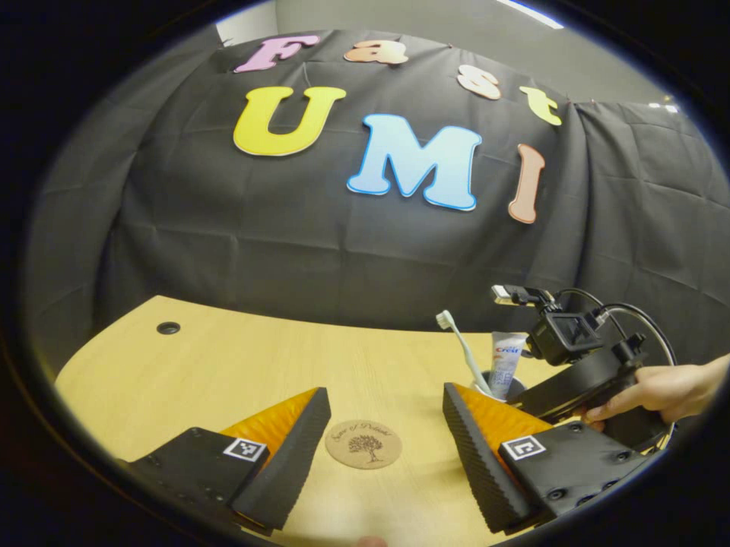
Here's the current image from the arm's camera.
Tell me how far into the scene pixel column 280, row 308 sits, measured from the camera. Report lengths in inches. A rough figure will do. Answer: 28 inches.
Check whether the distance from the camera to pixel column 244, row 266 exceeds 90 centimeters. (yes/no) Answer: No.
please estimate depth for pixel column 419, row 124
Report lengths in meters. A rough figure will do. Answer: 0.64 meters.
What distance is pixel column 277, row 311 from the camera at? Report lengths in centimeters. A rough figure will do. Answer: 72 centimeters.
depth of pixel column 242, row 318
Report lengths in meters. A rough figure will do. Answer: 0.56 meters.
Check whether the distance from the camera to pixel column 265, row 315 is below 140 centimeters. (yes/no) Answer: Yes.
